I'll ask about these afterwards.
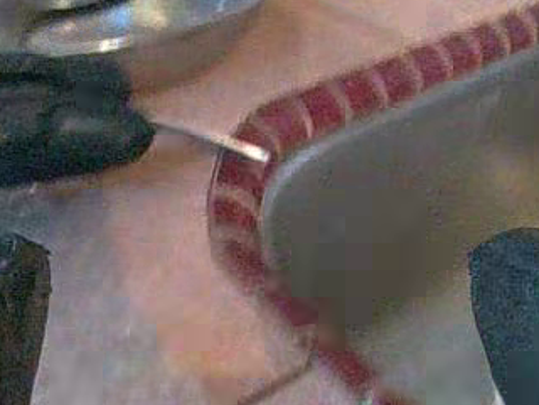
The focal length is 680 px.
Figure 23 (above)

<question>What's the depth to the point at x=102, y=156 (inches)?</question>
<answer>~7.1 in.</answer>
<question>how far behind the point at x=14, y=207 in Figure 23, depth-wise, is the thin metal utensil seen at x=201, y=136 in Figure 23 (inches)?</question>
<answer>~1.3 in.</answer>
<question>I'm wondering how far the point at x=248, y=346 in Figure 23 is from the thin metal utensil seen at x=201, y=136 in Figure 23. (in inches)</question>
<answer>~3.7 in.</answer>
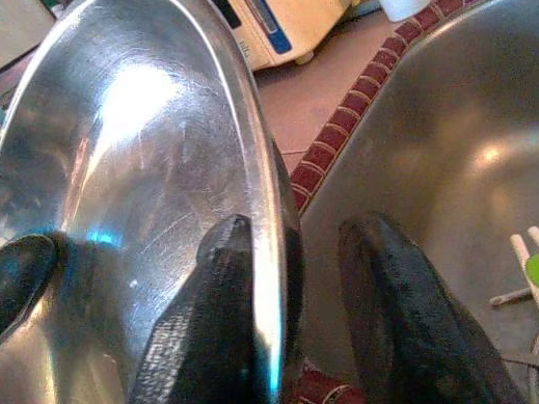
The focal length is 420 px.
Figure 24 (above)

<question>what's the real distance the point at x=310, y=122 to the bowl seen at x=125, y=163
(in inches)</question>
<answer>~6.4 in.</answer>
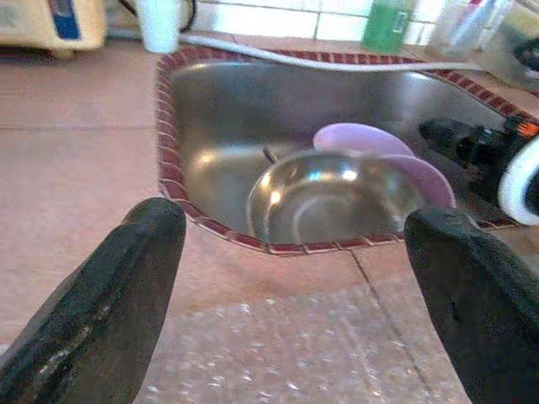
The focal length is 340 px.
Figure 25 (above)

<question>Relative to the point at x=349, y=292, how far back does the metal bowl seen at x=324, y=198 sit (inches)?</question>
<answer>~8.4 in.</answer>
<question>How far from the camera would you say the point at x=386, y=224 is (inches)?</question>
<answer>~14.4 in.</answer>
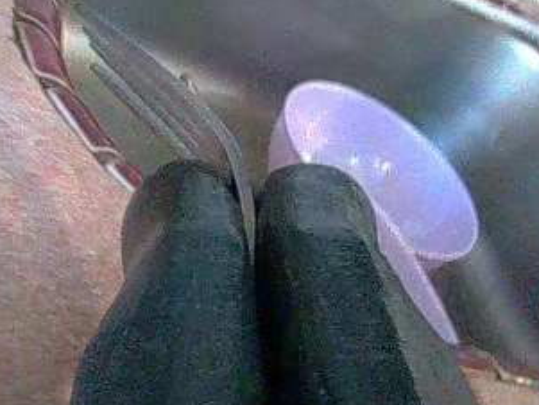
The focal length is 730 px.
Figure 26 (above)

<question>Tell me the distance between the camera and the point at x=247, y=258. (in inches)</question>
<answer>~3.4 in.</answer>
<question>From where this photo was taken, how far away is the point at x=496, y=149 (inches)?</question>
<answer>~21.7 in.</answer>
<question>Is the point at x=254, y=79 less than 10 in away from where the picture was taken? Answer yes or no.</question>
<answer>No.</answer>
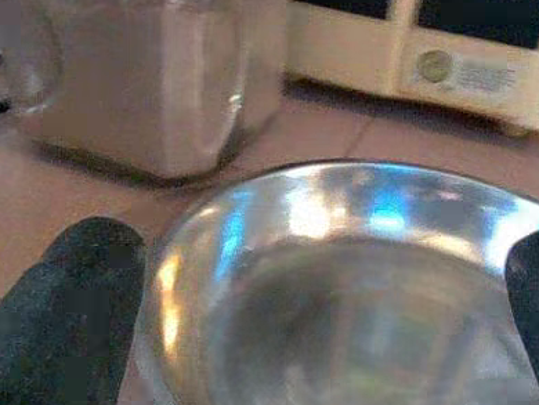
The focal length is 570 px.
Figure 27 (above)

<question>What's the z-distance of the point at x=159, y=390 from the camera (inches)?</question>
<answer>~5.7 in.</answer>
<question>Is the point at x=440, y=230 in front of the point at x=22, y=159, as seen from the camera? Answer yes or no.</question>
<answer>Yes.</answer>
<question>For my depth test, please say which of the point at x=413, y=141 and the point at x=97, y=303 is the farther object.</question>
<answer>The point at x=413, y=141.</answer>
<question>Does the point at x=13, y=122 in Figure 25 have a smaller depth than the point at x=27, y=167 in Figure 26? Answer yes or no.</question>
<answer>No.</answer>
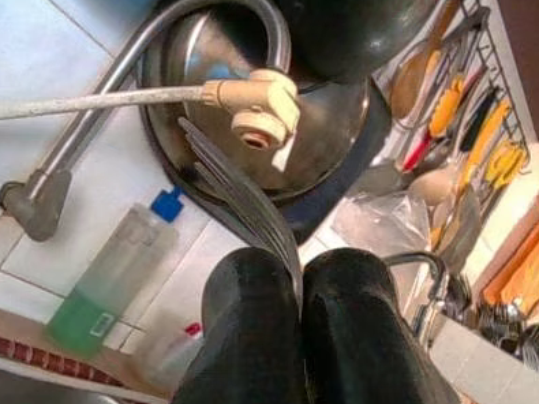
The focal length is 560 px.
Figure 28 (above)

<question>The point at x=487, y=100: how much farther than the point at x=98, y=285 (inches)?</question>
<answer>~11.4 in.</answer>
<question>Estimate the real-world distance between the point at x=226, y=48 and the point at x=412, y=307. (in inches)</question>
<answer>~17.8 in.</answer>
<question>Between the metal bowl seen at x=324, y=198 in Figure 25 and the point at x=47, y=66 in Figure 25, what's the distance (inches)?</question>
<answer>~12.1 in.</answer>
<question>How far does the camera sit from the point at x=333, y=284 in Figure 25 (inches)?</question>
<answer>~7.0 in.</answer>
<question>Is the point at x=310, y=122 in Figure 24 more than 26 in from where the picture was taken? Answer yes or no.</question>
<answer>No.</answer>
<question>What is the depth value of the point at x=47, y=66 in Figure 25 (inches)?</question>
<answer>~12.4 in.</answer>
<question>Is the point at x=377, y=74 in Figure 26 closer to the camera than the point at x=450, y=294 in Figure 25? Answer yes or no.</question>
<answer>No.</answer>
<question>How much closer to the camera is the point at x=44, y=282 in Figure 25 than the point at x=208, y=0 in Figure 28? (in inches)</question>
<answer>13.1 in.</answer>
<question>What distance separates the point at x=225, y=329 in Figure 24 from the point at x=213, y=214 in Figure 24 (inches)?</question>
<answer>~2.8 in.</answer>
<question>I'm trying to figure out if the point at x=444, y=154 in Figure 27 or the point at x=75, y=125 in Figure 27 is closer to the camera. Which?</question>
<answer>The point at x=75, y=125 in Figure 27.</answer>
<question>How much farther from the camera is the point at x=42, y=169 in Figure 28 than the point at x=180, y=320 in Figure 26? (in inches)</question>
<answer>16.9 in.</answer>
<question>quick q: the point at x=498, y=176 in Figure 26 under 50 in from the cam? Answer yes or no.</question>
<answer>Yes.</answer>
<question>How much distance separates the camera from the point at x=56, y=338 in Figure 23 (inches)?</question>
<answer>~6.2 in.</answer>
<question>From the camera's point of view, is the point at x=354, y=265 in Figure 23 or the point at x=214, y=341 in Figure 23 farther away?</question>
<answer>The point at x=354, y=265 in Figure 23.</answer>
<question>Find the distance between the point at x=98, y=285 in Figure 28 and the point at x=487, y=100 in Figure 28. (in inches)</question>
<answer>~24.7 in.</answer>
